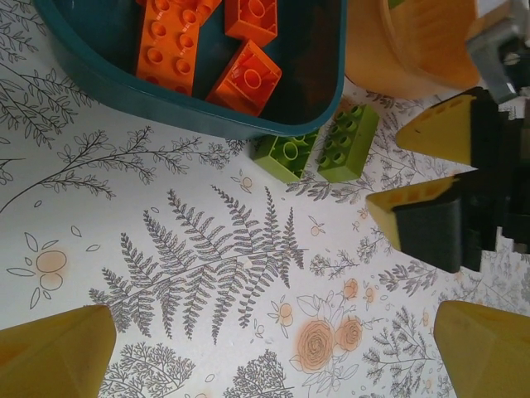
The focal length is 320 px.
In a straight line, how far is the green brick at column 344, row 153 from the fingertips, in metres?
0.184 metres.
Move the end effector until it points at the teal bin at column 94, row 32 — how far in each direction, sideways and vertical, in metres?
Left 0.099 metres, then up 0.078 metres.
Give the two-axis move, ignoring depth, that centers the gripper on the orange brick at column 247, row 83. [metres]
Left 0.016 metres, then up 0.049 metres.
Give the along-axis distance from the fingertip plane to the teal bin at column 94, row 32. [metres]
0.132 metres.
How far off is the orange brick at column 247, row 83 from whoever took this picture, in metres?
0.207 metres.
